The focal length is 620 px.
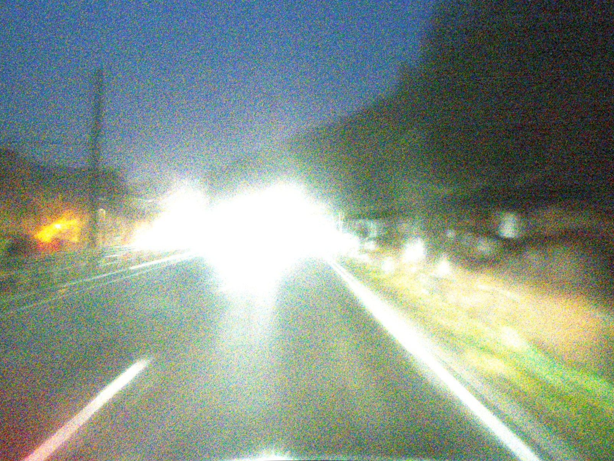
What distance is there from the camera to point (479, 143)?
89.8 ft

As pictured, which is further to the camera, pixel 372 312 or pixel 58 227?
pixel 58 227

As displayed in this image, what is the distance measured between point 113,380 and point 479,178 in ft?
65.2

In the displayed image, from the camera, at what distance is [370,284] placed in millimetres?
16284

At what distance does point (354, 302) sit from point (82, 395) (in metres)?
8.15

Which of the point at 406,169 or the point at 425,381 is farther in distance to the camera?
the point at 406,169

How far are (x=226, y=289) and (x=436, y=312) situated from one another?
6599 mm

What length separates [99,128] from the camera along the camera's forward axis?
32630 mm

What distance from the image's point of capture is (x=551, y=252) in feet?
23.6

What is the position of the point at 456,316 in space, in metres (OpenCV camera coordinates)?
(2.43, 1.33, 10.05)

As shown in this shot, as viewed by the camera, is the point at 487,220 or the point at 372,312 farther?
the point at 372,312

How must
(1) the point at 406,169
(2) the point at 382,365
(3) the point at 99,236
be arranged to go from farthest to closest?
1. (1) the point at 406,169
2. (3) the point at 99,236
3. (2) the point at 382,365

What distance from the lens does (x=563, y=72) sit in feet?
56.6

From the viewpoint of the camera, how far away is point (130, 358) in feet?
23.1

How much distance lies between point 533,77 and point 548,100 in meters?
2.89

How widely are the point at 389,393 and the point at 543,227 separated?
306 centimetres

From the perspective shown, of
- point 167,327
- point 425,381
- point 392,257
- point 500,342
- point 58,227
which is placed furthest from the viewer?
point 58,227

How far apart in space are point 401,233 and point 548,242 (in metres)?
10.6

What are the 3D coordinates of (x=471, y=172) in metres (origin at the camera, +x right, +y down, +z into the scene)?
(7.16, -2.42, 26.94)

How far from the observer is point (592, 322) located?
19.7 ft

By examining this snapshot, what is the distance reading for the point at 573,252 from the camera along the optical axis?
264 inches

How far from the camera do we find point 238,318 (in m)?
10.4

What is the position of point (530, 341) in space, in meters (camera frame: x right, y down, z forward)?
(2.66, 1.26, 7.39)
